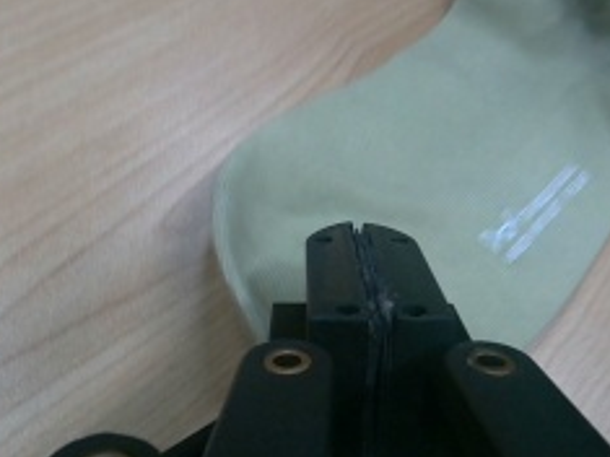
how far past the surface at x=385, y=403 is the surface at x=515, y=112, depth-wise Approx. 9.1 cm
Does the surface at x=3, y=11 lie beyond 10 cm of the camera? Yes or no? Yes
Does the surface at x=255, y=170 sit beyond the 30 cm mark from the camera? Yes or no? No
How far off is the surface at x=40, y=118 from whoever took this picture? Approx. 13.0 cm
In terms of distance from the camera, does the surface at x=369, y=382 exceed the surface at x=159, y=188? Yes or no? No
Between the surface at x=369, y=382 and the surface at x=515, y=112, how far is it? Approx. 11.8 cm
